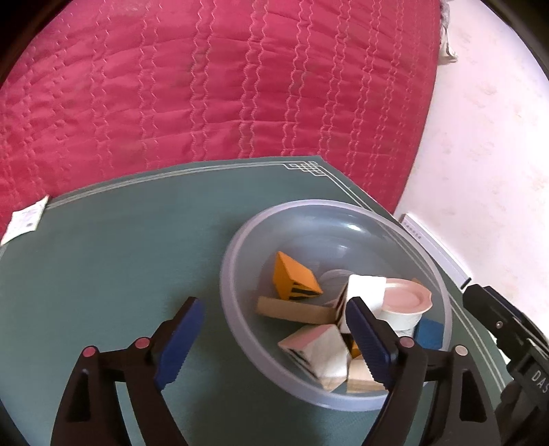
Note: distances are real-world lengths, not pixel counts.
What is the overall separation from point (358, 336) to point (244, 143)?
0.412 m

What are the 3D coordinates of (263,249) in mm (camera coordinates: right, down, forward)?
(-12, 10, 202)

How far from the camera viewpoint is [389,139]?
53.8 centimetres

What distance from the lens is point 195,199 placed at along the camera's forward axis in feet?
0.934

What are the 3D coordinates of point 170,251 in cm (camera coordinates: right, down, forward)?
(-11.5, 1.3, 20.9)

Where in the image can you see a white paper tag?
(24, 220)

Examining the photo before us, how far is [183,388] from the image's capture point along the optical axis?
114 millimetres

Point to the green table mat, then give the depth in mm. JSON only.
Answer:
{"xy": [120, 261], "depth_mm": 186}

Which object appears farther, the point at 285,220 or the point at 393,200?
the point at 393,200

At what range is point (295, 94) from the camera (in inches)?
14.53

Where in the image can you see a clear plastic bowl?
(237, 271)

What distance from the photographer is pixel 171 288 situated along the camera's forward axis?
0.579 feet

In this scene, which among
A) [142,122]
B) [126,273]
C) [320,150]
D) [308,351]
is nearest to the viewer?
[308,351]

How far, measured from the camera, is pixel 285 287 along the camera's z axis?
0.541 feet

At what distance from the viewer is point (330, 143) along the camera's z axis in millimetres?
482

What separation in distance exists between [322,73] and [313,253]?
0.400 metres

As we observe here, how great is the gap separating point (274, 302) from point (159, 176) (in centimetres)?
31.3

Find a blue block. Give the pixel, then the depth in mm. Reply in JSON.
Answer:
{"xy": [429, 335], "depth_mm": 132}

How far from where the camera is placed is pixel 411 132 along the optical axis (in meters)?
0.547

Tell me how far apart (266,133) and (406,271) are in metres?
0.370

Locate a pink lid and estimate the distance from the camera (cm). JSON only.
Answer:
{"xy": [405, 305], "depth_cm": 14.4}

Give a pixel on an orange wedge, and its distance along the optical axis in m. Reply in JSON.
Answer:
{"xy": [293, 281], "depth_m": 0.155}

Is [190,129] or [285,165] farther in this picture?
[285,165]
